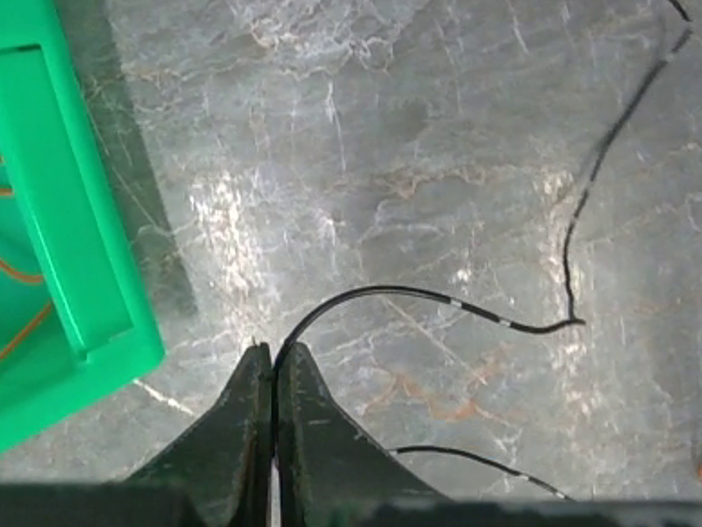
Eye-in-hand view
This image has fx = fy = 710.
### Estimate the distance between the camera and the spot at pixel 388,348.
0.254 m, roughly.

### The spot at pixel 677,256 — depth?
About 0.244 m.

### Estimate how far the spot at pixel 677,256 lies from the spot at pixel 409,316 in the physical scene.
approx 0.090 m

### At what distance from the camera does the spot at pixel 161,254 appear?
0.248 m, roughly.

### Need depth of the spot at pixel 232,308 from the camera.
Looks like 0.252 m.

